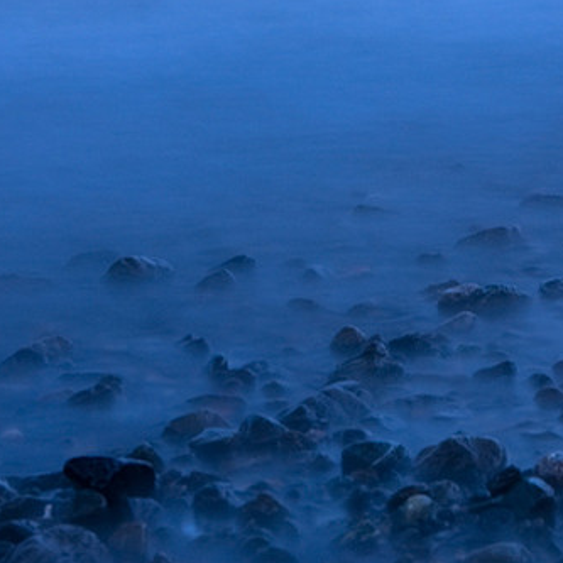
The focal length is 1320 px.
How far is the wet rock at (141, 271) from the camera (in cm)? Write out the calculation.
Opposite edges: (105, 269), (171, 269)
Real size ≈ 28.8 cm
Size in the image = 171 - 105 = 66 px
Depth = focal length · real size / size in the image = 1320 · 28.8 / 66 = 576.0 cm
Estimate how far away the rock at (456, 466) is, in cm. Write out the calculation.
Opposite edges: (418, 455), (507, 467)
Real size ≈ 26.7 cm
Size in the image = √((507 - 418)² + (467 - 455)²) = 90 px
Depth = focal length · real size / size in the image = 1320 · 26.7 / 90 = 391.6 cm
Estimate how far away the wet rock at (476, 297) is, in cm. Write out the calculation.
Opposite edges: (437, 299), (527, 300)
Real size ≈ 36.7 cm
Size in the image = √((527 - 437)² + (300 - 299)²) = 90 px
Depth = focal length · real size / size in the image = 1320 · 36.7 / 90 = 538.3 cm
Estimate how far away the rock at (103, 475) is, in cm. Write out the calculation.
Opposite edges: (61, 473), (157, 483)
Real size ≈ 27.3 cm
Size in the image = √((157 - 61)² + (483 - 473)²) = 97 px
Depth = focal length · real size / size in the image = 1320 · 27.3 / 97 = 371.5 cm
